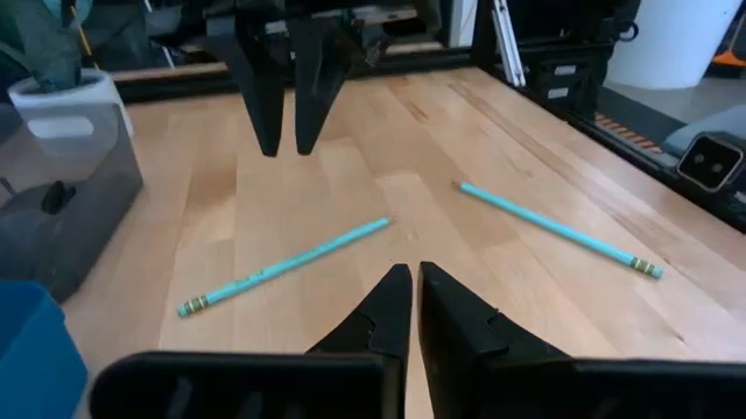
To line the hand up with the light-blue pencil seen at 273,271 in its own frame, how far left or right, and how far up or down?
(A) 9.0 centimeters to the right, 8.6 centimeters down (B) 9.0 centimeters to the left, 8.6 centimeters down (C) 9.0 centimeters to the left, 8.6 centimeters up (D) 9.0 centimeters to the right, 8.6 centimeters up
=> (B)
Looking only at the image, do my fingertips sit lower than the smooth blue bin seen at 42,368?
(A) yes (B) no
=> (B)
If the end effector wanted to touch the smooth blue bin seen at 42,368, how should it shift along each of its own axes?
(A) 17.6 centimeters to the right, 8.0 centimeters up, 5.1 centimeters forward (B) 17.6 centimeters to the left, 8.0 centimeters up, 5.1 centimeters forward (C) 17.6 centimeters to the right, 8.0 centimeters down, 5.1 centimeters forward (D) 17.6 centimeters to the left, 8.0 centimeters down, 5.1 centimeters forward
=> (D)
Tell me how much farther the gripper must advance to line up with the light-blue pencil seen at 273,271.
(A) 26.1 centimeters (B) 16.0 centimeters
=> (B)
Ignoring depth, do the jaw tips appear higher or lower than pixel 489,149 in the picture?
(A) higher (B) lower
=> (B)
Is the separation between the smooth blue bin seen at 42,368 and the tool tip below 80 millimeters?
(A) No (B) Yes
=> (A)
